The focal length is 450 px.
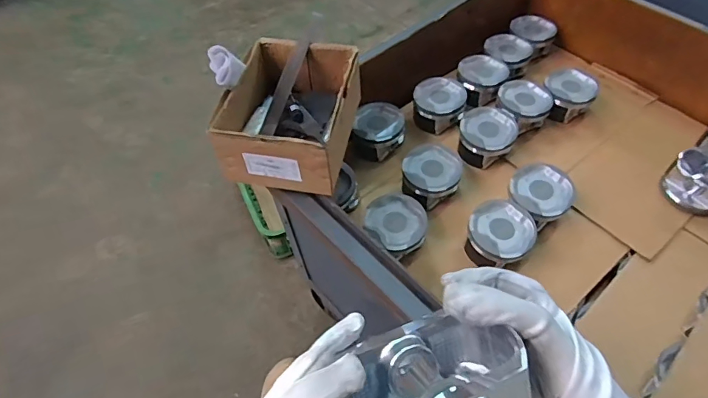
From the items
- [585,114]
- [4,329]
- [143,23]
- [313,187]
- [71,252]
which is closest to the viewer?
[313,187]

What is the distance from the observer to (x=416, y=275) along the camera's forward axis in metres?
0.657

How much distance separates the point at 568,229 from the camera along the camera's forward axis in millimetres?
687

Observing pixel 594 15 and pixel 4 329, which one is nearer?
pixel 594 15

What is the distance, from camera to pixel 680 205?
69.6 centimetres

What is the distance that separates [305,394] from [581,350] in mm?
142

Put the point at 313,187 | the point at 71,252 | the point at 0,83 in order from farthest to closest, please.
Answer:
1. the point at 0,83
2. the point at 71,252
3. the point at 313,187

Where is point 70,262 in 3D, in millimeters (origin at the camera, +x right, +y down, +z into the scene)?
(-794, 177, 1290)

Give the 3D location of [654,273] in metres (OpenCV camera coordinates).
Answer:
(0.434, 0.107, 0.648)

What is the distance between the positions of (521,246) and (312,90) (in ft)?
1.229

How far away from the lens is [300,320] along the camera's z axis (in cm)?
116.5

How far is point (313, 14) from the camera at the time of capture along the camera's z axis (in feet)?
6.522

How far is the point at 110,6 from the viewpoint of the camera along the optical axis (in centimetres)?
199.2

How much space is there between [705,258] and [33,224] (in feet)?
5.305

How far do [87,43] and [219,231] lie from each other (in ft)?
3.748

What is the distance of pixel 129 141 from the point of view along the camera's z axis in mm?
1592

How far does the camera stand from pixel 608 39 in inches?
34.35

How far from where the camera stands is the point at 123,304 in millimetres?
1237

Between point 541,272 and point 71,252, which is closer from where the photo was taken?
point 541,272

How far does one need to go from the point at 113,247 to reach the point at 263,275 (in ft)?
1.501

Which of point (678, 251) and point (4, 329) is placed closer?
point (678, 251)

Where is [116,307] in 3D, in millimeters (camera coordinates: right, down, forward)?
(-632, 290, 1229)

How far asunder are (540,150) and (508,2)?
0.331 m
